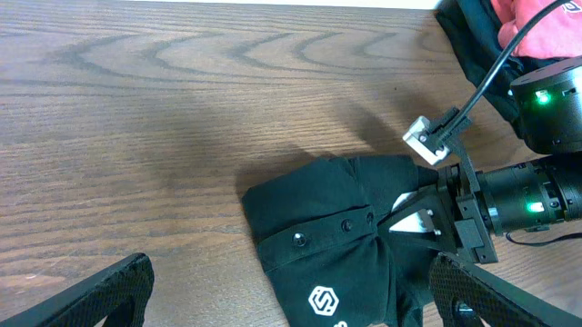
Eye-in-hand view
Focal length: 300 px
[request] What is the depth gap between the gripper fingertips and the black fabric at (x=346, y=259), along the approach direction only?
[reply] Looks like 13.5 centimetres.
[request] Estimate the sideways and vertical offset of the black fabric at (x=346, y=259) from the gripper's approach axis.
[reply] It's 5.0 centimetres to the right and 12.7 centimetres down.
